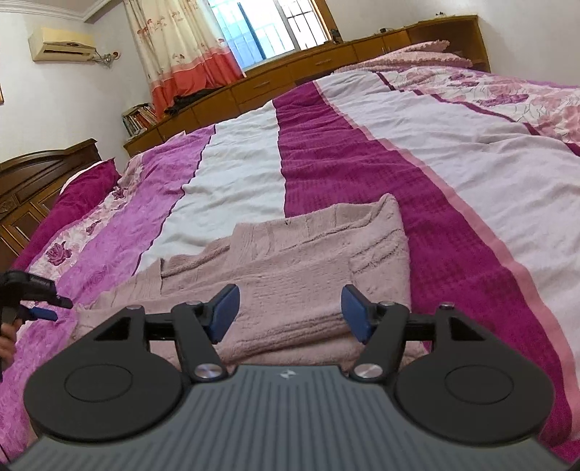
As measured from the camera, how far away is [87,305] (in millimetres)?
380

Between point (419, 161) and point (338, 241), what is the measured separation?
16.5cm

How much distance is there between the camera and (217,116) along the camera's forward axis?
7.199ft

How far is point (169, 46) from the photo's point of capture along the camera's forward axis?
2009 millimetres

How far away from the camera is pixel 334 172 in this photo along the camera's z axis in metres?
0.40

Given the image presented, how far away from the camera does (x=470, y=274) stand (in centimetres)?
16.5

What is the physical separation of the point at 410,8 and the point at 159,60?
8.381 feet

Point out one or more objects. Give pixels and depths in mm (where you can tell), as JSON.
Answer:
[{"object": "dusty-pink knitted sweater", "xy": [290, 268], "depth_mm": 237}, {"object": "wooden headboard", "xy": [36, 174]}]

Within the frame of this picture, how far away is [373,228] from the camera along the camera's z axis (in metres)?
0.24

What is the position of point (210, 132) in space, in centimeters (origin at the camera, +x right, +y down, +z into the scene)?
(-34.8, -41.5, 111.8)

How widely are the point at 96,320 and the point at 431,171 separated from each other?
49.6 centimetres

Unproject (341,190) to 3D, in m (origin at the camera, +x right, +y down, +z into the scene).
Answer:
(0.068, -0.046, 0.347)

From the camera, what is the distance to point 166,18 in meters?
1.88

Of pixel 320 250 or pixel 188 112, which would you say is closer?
pixel 320 250

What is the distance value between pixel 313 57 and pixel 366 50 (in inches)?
18.76

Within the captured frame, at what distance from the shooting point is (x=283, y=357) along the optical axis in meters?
0.16

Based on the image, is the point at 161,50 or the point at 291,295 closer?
the point at 291,295

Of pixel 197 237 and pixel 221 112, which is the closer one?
pixel 197 237
